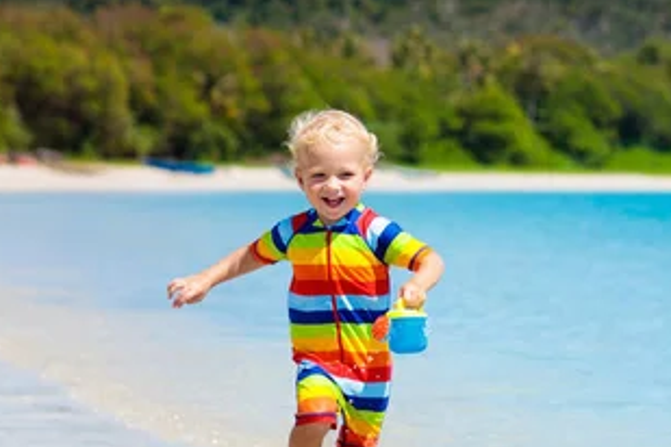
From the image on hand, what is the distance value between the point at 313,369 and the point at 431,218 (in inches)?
2281

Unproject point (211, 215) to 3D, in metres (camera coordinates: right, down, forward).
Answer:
(-3.93, -0.24, 59.87)

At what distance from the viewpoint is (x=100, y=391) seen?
39.6 ft

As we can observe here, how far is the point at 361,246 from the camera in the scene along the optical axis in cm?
665

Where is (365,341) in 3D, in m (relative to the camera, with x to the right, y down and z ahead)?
(0.11, 0.42, 6.66)

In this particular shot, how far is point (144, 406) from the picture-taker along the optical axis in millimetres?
11447

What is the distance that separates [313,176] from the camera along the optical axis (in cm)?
657

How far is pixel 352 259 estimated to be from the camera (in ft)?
21.7

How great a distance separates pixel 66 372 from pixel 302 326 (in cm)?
667

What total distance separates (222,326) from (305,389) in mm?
11263

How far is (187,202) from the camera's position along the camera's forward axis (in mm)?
75186

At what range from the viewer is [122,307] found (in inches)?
787

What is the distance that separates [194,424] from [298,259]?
4.31m

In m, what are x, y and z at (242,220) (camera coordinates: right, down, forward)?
(-2.85, -0.10, 57.41)

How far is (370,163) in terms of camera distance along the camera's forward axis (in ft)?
21.7

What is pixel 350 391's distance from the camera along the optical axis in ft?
22.0
